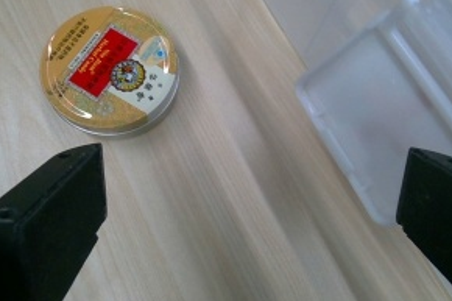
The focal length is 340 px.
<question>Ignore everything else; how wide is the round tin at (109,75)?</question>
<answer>Somewhere near 6.8cm.</answer>
